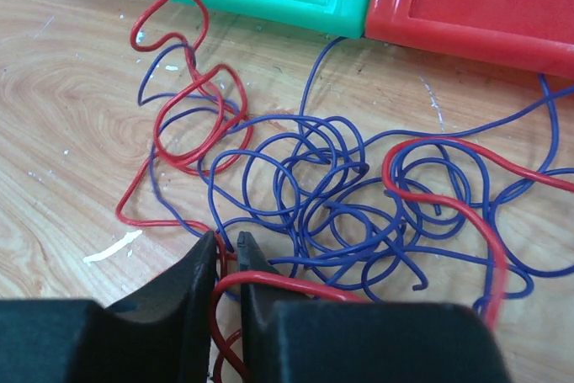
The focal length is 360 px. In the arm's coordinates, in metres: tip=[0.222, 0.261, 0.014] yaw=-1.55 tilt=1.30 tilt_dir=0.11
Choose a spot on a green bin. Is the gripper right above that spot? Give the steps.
Green bin: pixel (277, 10)
Going straight down, the gripper lands at: (231, 244)
Offset right in the image ≈ 0.029 m
Offset up in the image ≈ 0.096 m
Image right, in the arm's axes = (cos(yaw), sin(yaw)) = (cos(-1.55), sin(-1.55)) = (0.021, -1.000)
Image up, in the arm's axes = (-sin(yaw), cos(yaw)) = (1.000, 0.021)
Move = offset right × image right + offset up × image up = 0.029 × (0.021, -1.000) + 0.096 × (1.000, 0.021) = (0.097, -0.027) m
New position = tip + move = (0.222, 0.261) + (0.097, -0.027) = (0.319, 0.234) m
Distance to move = √(0.097² + (-0.027)²) = 0.101 m
Lined up (within 0.02 m)? 0.101 ≥ 0.02, so no
